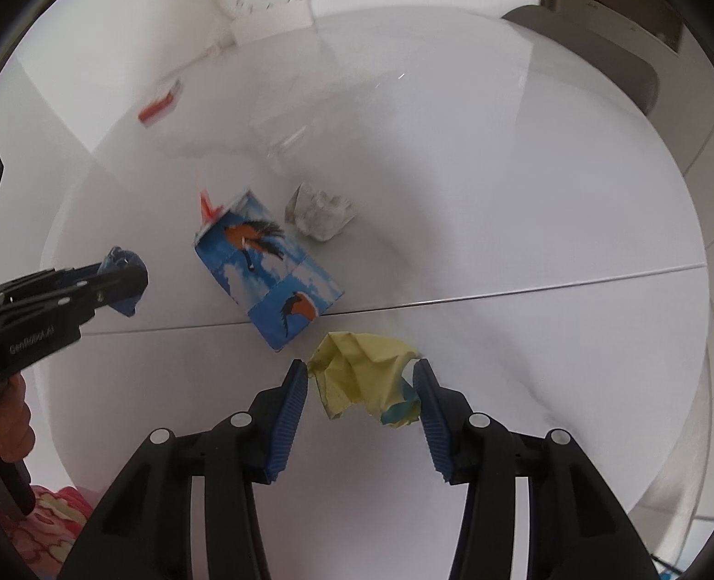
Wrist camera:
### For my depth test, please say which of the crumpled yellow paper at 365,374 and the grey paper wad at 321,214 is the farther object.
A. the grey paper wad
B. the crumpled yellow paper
A. the grey paper wad

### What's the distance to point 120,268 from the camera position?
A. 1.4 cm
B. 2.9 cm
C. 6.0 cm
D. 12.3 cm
D. 12.3 cm

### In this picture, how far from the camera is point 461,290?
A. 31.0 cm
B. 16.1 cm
B. 16.1 cm

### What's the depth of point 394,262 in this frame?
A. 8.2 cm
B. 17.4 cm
B. 17.4 cm

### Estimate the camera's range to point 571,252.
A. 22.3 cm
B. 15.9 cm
B. 15.9 cm

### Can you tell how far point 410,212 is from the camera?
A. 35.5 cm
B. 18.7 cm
B. 18.7 cm

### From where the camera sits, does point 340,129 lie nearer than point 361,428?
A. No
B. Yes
A. No

